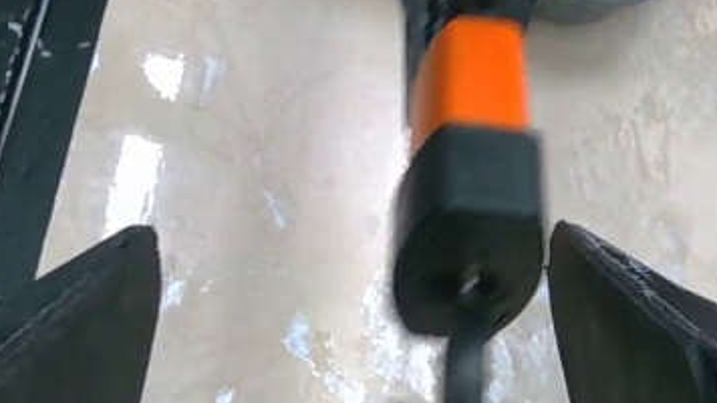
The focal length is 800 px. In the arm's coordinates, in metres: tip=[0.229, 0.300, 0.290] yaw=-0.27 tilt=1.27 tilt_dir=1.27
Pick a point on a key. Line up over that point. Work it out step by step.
Key: at (464, 347)
Going straight down, the gripper lands at: (295, 386)
Error right in the picture ≈ 0.014 m
Error up in the picture ≈ -0.022 m (measured in the arm's xy plane; from this camera angle, the point appears above the landing spot)
Picture right, in the arm's axes = (cos(yaw), sin(yaw)) = (cos(-0.27), sin(-0.27)) = (0.964, -0.267)
Picture up, in the arm's axes = (-sin(yaw), cos(yaw)) = (0.267, 0.964)
Move = error right · picture right + error up · picture up = 0.014 · (0.964, -0.267) + (-0.022) · (0.267, 0.964) = (0.008, -0.025) m
Target = tip + move = (0.229, 0.300) + (0.008, -0.025) = (0.237, 0.275) m
Length of the move = √(0.008² + (-0.025)²) = 0.026 m
Lined up to begin with (within 0.02 m)? 0.026 ≥ 0.02, so no
